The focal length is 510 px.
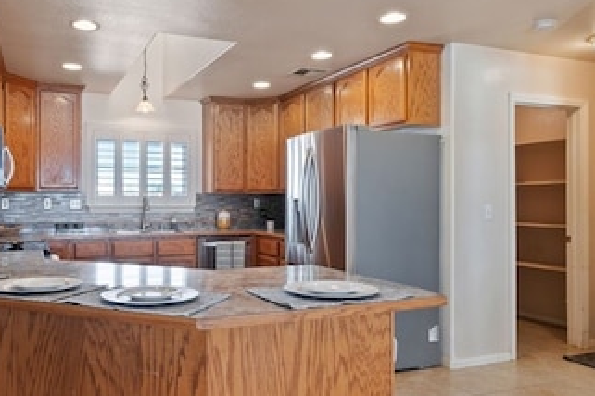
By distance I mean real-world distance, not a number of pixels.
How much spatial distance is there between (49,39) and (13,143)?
139 cm

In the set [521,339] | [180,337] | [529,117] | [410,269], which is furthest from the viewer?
[529,117]

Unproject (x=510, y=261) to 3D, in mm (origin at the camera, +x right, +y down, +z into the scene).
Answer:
(1538, 482, 4110)

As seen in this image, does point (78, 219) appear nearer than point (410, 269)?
No

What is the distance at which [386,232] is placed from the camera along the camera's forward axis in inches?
148

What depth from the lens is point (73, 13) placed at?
279cm

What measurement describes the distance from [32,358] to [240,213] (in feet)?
13.7

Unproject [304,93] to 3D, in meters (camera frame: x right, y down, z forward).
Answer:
(0.02, -1.02, 5.03)

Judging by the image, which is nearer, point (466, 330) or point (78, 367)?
point (78, 367)

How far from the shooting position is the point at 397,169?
3796 mm

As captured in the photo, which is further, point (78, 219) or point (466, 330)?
point (78, 219)

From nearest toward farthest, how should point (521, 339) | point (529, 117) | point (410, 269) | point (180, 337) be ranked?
1. point (180, 337)
2. point (410, 269)
3. point (521, 339)
4. point (529, 117)

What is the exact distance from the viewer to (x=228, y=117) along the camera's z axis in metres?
5.44

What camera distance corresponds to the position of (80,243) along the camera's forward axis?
172 inches

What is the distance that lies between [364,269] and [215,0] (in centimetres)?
205

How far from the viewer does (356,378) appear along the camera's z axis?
6.23 feet

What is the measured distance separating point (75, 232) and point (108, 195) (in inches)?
21.8

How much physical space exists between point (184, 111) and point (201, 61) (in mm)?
1426

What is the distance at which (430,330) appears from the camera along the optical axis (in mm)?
3850

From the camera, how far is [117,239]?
4.57 meters

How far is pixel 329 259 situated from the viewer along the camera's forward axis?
378cm

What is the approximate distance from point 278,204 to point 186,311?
4.53m

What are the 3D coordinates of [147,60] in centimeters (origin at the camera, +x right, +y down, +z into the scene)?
(-153, -139, 489)
